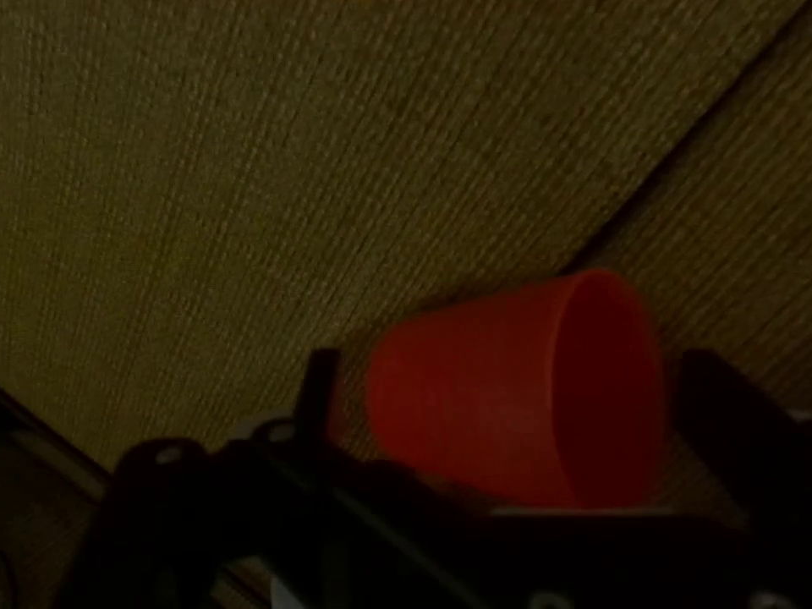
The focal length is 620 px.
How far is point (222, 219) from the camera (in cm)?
25.0
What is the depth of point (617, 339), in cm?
19.7
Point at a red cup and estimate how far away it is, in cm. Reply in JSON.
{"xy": [518, 400], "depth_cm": 16.8}
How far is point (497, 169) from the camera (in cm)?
20.6
